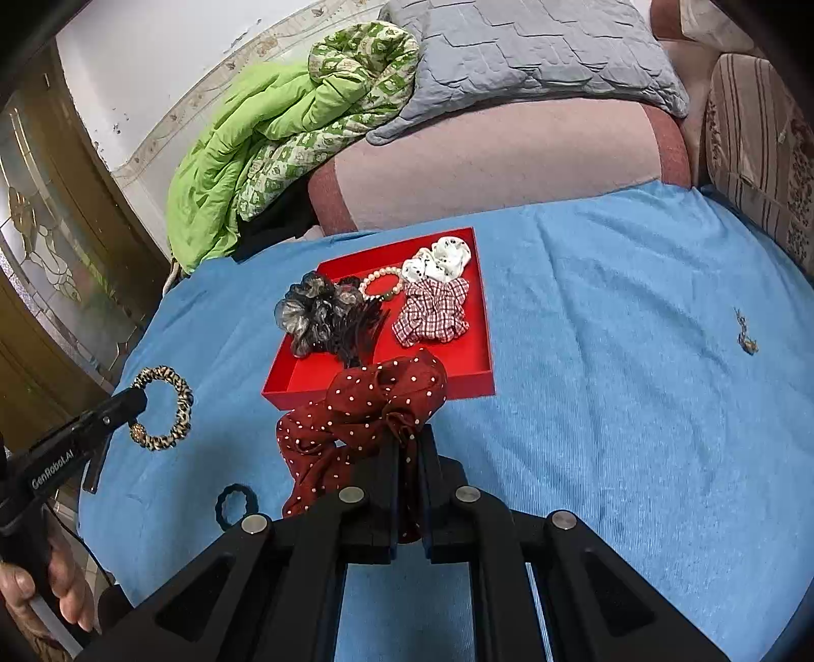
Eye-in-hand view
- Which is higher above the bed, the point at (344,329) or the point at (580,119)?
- the point at (580,119)
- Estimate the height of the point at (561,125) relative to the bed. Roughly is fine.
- 121 mm
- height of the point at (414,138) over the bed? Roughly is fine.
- 133 mm
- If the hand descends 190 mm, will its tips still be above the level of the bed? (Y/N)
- N
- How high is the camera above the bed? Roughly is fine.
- 232 mm
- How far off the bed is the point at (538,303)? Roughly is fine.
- 0 mm
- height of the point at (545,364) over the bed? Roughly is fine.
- 0 mm
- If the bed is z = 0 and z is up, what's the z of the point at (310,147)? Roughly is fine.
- 182 mm
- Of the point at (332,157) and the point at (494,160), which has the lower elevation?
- the point at (494,160)
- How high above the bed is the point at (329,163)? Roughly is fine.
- 133 mm
